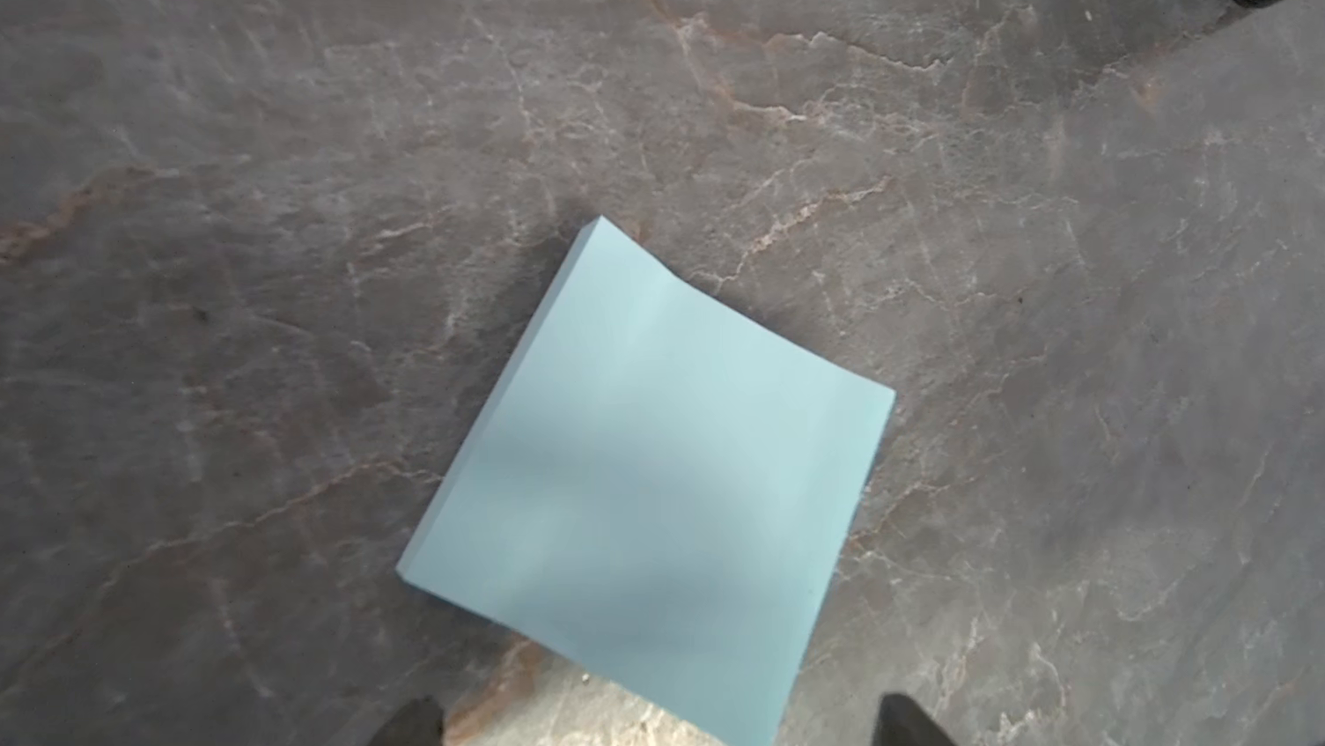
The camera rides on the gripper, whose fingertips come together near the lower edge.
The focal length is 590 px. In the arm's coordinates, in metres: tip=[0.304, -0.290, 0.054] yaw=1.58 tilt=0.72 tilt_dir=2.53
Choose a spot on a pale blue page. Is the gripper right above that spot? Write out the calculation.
Pale blue page: pixel (641, 514)
Where the gripper would land: (582, 675)
Offset right in the image ≈ 0.012 m
Offset up in the image ≈ 0.030 m
Image right, in the arm's axes = (cos(yaw), sin(yaw)) = (cos(1.58), sin(1.58)) = (-0.009, 1.000)
Image up, in the arm's axes = (-sin(yaw), cos(yaw)) = (-1.000, -0.009)
Move = offset right × image right + offset up × image up = 0.012 × (-0.009, 1.000) + 0.030 × (-1.000, -0.009) = (-0.030, 0.012) m
New position = tip + move = (0.304, -0.290) + (-0.030, 0.012) = (0.274, -0.278) m
Length of the move = √((-0.030)² + 0.012²) = 0.032 m
Lined up (within 0.02 m)? 0.032 ≥ 0.02, so no
